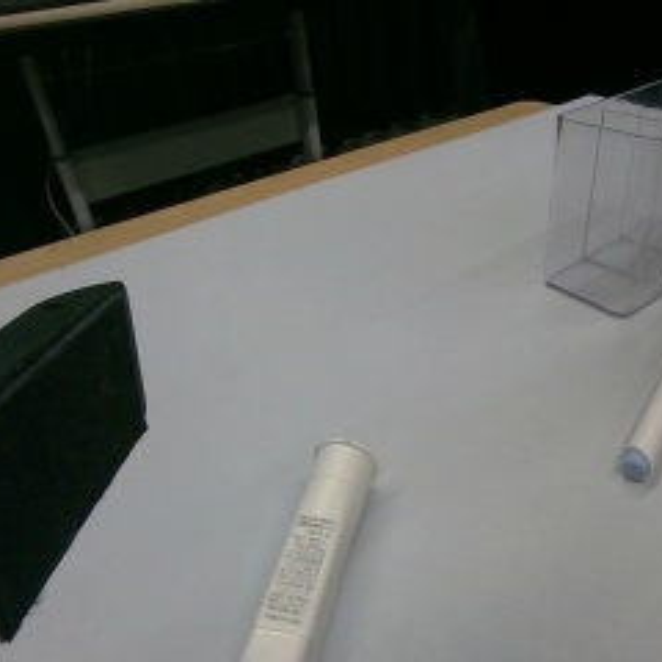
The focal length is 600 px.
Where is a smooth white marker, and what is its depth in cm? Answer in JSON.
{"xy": [646, 448], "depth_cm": 24.2}
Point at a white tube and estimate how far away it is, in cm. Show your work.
Location: (310, 588)
Endpoints: (284, 546), (341, 567)
Apparent span = √((341 - 284)² + (567 - 546)²) = 61 px
Actual span ≈ 2.1 cm
Distance from the camera = focal length · actual span / apparent span = 600 · 2.1 / 61 = 20.7 cm
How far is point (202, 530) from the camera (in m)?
0.241
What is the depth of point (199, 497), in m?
0.255
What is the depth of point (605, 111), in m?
0.339
